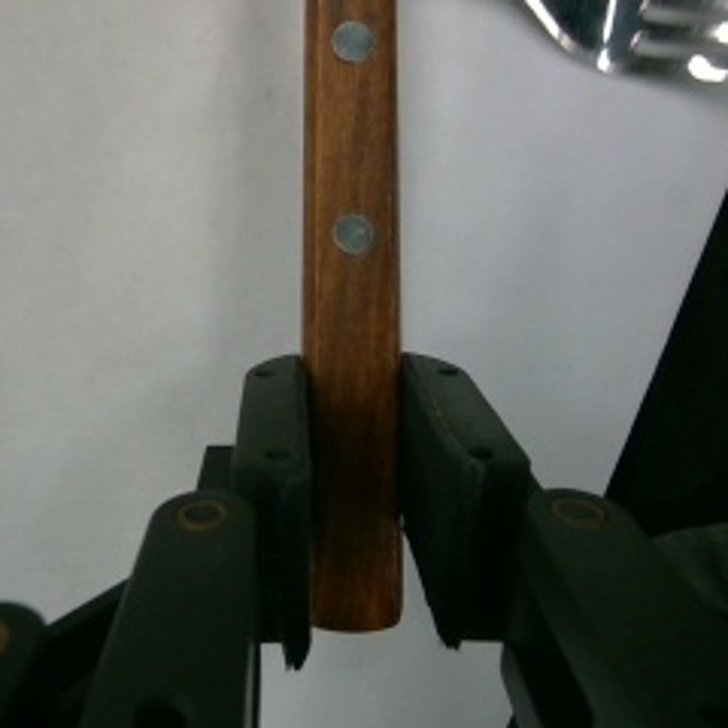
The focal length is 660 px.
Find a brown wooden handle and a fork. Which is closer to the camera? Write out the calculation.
Brown wooden handle: pixel (353, 189), depth ≈ 8.5 cm
Fork: pixel (714, 40), depth ≈ 12.3 cm
Comparison: 8.5 < 12.3
Answer: brown wooden handle
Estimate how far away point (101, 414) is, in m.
0.123
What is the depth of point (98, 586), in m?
0.124
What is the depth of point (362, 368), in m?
0.087
